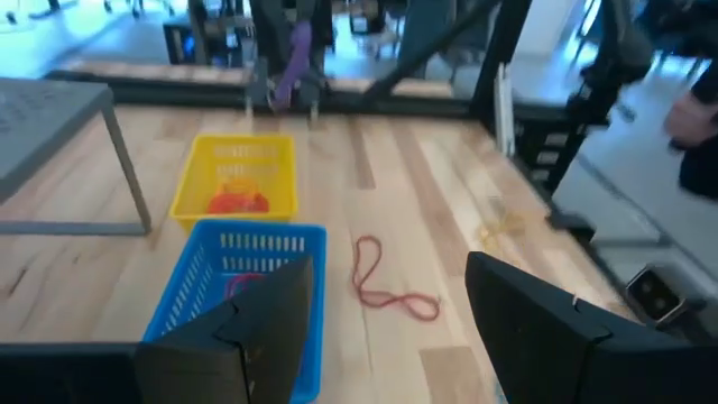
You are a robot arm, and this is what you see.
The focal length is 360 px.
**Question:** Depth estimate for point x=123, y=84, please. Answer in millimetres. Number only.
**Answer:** 608

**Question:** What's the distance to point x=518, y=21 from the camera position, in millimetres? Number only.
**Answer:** 572

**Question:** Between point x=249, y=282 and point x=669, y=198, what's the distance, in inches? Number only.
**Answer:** 105.2

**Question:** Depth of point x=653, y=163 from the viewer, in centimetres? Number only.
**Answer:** 249.6

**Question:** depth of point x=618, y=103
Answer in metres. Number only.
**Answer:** 0.694

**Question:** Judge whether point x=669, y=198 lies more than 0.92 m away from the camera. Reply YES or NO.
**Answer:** YES.

